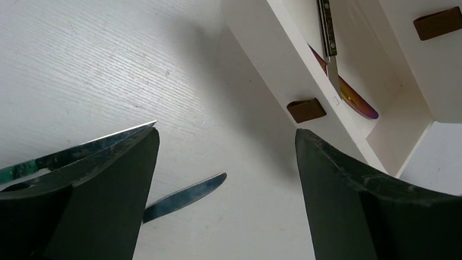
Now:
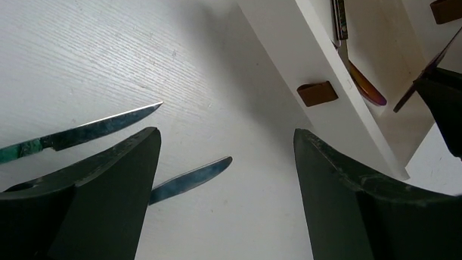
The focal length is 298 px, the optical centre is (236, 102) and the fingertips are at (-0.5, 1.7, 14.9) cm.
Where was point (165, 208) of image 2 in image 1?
[161, 226]
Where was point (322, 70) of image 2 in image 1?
[309, 87]
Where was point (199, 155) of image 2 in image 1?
[194, 172]
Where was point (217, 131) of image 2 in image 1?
[211, 148]
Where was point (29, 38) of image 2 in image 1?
[26, 62]
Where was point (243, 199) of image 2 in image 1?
[239, 215]
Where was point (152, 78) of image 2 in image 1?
[146, 97]
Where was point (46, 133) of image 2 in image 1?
[41, 154]
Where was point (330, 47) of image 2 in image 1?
[316, 66]
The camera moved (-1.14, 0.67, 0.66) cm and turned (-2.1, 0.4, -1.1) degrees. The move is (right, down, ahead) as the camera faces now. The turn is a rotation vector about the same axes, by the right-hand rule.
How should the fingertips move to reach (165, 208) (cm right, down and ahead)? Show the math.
Same point in image 1: (161, 226)
Lens distortion: small
Without the rotation = (161, 226) rotated by (2.1, -0.4, 1.1) degrees = (158, 212)
Shift in x = 158 - 165 = -7 px, too small to triangulate
Depth by eye: about 33.2 cm
Right of the camera = (x - centre x) * depth / focal length = (165 - 236) * 33.2 / 298 = -7.9 cm
Down from the camera = (y - centre y) * depth / focal length = (208 - 102) * 33.2 / 298 = 11.8 cm
From the fingertips = (right, down, depth) - fingertips = (-7.9, 11.8, 33.2) - (-0.5, 1.7, 14.9) = (-7.4, 10.1, 18.3) cm
Between the fingers? no
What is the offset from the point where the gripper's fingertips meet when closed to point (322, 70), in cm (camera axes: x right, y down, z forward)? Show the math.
Same point in image 1: (309, 87)
Lens distortion: small
Without the rotation = (309, 87) rotated by (2.1, -0.4, 1.1) degrees = (307, 77)
Shift in x = 307 - 322 = -15 px
Pixels from centre = 307 - 236 = 71 px
Depth = (focal length * move right - pixels from centre * move ahead) / shift = (298 * (-1.14) - 71 * 0.66) / (-15) = (-339.72 - 46.86) / (-15) = -386.58 / (-15) = 25.8 cm
Right of the camera = (x - centre x) * depth / focal length = (322 - 236) * 25.8 / 298 = 7.4 cm
Down from the camera = (y - centre y) * depth / focal length = (70 - 102) * 25.8 / 298 = -2.8 cm
From the fingertips = (right, down, depth) - fingertips = (7.4, -2.8, 25.8) - (-0.5, 1.7, 14.9) = (7.9, -4.5, 10.9) cm
Between the fingers? no
